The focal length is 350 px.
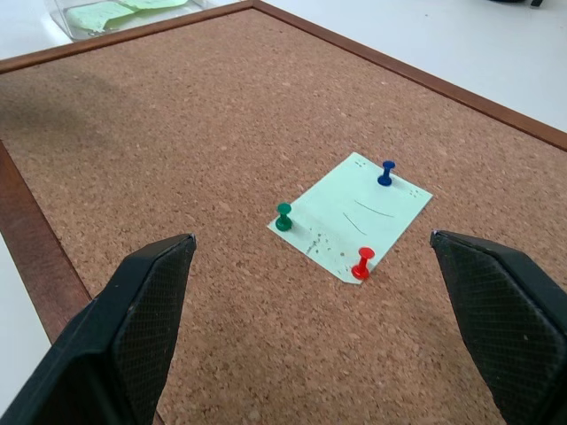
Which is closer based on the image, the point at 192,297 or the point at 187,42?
the point at 192,297

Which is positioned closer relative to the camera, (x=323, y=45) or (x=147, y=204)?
(x=147, y=204)

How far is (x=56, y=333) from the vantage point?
0.419 ft

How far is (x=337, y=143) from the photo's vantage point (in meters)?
0.211

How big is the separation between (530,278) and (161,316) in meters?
0.076

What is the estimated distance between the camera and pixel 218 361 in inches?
4.87

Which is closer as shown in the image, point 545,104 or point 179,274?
point 179,274

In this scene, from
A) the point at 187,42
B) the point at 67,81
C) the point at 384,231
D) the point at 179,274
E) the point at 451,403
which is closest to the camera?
the point at 179,274

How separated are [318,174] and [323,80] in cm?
10.8

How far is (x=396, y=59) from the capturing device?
0.288 m

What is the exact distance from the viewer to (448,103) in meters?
0.248

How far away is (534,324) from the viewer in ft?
0.202

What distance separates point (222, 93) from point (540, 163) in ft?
0.686

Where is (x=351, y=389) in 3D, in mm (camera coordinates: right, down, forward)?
(25, 61, 119)

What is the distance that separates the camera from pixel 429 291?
0.478 feet

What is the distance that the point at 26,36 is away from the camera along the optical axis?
1.044ft

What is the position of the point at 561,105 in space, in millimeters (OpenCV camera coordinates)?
(217, -83, 263)

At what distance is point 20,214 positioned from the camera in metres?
0.167

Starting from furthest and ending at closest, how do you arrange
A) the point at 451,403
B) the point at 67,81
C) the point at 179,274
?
the point at 67,81
the point at 451,403
the point at 179,274

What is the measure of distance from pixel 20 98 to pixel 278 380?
0.818ft

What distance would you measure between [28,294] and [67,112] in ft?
0.447

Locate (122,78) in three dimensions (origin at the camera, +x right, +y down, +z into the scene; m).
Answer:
(-0.116, -0.100, 0.255)
